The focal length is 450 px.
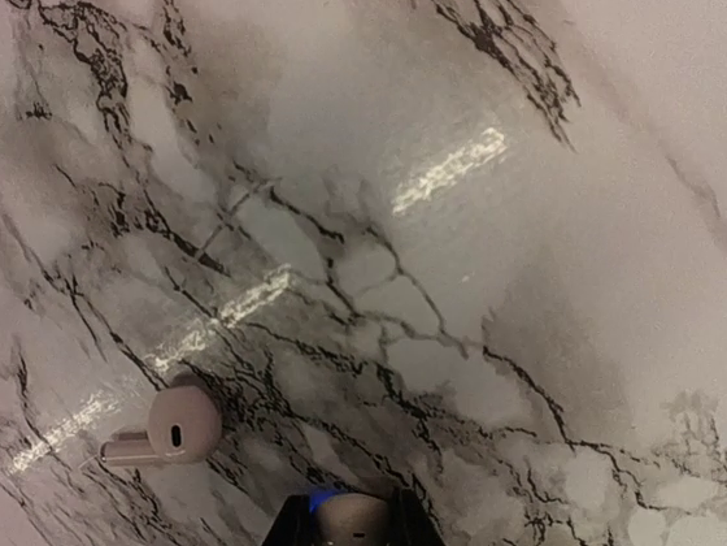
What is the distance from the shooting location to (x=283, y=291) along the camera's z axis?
86mm

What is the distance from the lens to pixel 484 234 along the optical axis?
0.281ft

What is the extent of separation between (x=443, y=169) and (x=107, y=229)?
0.069 meters

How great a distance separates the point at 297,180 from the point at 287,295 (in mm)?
22

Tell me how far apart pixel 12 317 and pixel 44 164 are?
0.124 ft

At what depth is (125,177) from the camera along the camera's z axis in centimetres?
8.1

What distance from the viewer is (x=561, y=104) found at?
0.082 metres

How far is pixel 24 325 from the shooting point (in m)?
0.085

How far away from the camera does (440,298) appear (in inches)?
3.43

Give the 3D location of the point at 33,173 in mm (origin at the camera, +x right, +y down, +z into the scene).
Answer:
(-74, -23, 80)

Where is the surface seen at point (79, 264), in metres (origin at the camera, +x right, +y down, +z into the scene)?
(-0.061, -0.002, 0.083)

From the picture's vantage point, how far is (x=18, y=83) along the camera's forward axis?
0.250 ft

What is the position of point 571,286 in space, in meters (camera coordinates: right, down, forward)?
(0.044, 0.003, 0.088)

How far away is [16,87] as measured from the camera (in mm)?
76

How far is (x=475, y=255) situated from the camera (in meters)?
0.086

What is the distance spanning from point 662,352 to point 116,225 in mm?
128

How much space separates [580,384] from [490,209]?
45mm

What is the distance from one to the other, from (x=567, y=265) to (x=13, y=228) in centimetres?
12.4
